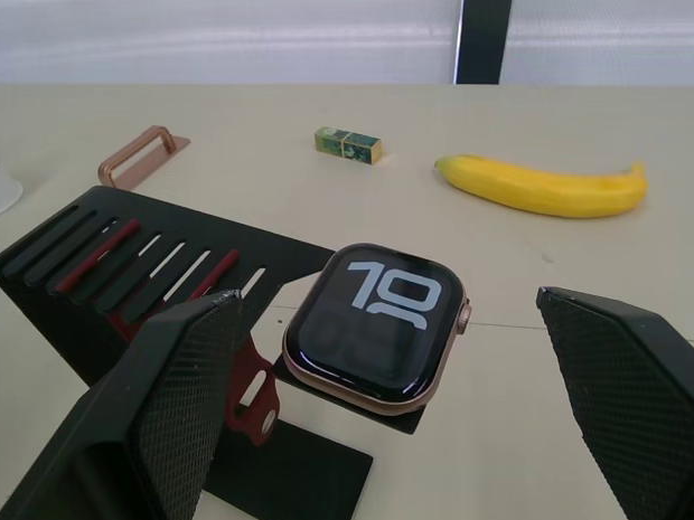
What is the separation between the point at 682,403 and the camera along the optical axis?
0.062 metres

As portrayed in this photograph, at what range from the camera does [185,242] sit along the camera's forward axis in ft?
0.477

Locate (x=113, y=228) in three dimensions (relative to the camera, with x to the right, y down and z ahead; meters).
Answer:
(-0.080, -0.011, 0.149)

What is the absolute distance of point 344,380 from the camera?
9.8 centimetres

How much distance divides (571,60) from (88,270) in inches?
31.59

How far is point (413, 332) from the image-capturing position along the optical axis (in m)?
0.105

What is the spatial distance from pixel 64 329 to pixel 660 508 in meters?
0.167

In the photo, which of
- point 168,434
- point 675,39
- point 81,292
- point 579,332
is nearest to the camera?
point 168,434

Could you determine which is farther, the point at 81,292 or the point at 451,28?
the point at 451,28

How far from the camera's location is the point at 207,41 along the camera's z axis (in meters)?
0.788

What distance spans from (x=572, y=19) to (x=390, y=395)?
2.573 ft

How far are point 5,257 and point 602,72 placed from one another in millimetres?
842

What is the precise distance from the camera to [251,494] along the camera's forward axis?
9.35 inches

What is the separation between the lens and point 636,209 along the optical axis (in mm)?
394

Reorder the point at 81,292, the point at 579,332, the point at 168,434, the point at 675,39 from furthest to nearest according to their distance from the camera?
1. the point at 675,39
2. the point at 81,292
3. the point at 579,332
4. the point at 168,434

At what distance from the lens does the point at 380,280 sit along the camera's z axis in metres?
0.116

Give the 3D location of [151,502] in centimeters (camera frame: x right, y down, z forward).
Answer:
(-2.7, 3.4, 6.1)

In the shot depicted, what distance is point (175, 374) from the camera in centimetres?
6.7

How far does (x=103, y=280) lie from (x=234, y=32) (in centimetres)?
76.5

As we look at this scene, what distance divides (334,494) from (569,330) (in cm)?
18.8

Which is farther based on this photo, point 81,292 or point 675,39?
point 675,39

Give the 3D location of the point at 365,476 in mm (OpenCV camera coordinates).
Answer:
(10, 119, 240)

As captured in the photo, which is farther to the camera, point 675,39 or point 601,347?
point 675,39
